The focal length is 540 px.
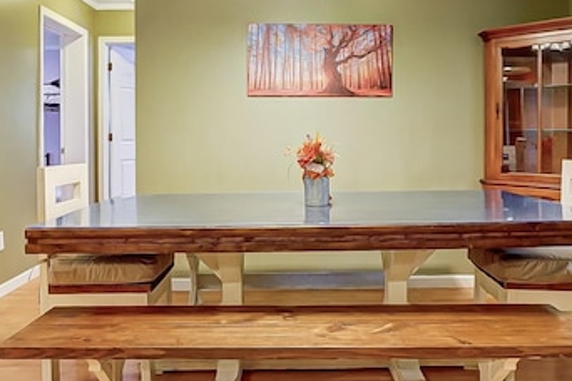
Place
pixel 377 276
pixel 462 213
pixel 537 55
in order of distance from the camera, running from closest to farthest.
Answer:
pixel 462 213 → pixel 377 276 → pixel 537 55

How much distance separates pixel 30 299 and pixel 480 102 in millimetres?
3251

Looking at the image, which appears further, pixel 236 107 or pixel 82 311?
pixel 236 107

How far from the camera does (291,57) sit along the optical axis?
357 centimetres

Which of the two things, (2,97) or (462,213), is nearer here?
(462,213)

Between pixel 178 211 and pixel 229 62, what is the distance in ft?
5.75

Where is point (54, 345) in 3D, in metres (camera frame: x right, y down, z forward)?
(-0.63, 0.42, 1.54)

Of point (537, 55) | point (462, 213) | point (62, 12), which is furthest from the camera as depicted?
point (62, 12)

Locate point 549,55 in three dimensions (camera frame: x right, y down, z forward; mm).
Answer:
(1629, -835, 3213)

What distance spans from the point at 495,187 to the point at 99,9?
3.98m

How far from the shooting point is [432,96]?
3.62m

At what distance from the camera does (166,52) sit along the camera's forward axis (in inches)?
141

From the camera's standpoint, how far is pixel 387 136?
3.65 m

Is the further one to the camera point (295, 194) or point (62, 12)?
point (62, 12)

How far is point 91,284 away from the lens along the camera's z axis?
6.77 ft

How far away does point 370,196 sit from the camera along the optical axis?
98.5 inches

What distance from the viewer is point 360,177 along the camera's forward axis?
3681 mm

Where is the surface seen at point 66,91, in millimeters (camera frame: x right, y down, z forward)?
(-2018, -927, 4925)

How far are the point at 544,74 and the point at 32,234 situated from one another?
9.76ft

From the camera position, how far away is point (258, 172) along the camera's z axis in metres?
3.67

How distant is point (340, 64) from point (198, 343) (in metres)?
2.49

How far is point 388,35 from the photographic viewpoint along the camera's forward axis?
3561mm

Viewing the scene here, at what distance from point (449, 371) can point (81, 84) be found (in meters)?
4.00
